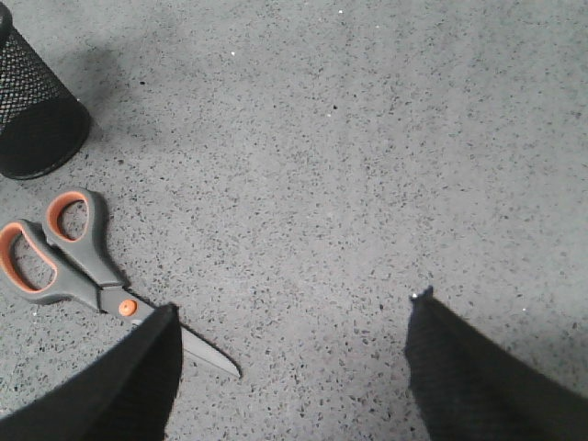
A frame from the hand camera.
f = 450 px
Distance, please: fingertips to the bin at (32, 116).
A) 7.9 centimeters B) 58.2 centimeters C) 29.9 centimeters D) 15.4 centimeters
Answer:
C
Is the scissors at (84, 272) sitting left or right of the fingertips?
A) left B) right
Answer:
A
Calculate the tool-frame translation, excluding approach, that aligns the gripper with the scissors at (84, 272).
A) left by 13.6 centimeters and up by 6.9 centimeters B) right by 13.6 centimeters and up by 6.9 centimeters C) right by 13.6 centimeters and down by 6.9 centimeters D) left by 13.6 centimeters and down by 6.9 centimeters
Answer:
D
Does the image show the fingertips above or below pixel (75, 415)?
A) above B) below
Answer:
A
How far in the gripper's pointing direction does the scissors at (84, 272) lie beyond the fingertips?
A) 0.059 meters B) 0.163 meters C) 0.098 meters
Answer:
B
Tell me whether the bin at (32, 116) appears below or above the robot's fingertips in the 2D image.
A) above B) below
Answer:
A
